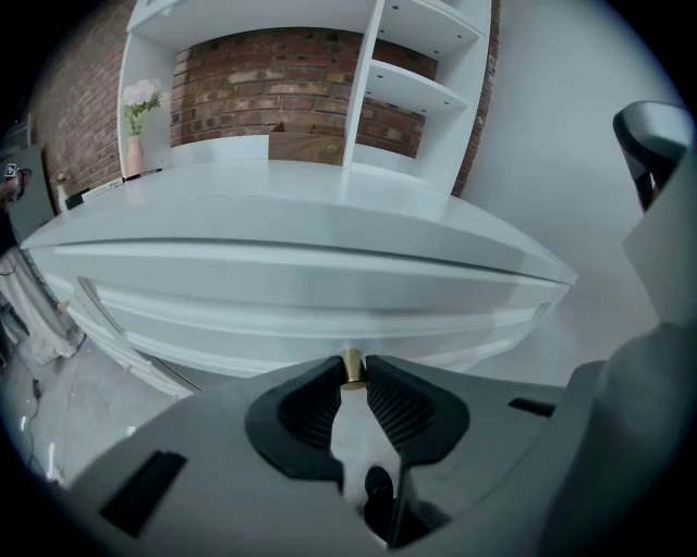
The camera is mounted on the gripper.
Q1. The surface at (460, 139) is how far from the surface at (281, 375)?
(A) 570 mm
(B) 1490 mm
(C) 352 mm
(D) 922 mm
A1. A

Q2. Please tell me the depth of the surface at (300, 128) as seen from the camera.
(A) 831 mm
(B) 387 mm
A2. B

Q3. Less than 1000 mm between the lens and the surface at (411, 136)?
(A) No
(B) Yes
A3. B

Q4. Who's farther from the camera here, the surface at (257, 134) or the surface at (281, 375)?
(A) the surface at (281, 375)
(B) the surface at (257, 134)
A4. B

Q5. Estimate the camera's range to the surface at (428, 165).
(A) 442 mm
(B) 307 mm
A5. A

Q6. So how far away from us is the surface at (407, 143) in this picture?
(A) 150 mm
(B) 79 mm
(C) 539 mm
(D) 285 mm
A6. C

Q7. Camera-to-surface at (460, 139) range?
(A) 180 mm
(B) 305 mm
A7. B

